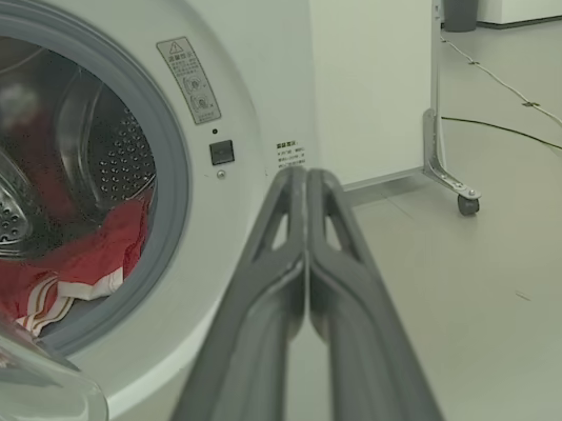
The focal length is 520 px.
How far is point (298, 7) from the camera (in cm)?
44.1
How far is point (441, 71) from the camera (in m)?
2.619
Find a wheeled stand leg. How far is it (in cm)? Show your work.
Pixel: (469, 200)
Edges: (423, 130), (469, 215)
Apparent size = sqrt((469 - 423)^2 + (215 - 130)^2) = 97 px
Physical size: about 24.6 cm
Distance from the camera = focal length * physical size / apparent size = 520 * 24.6 / 97 = 131.9 cm
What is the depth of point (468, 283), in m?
1.022
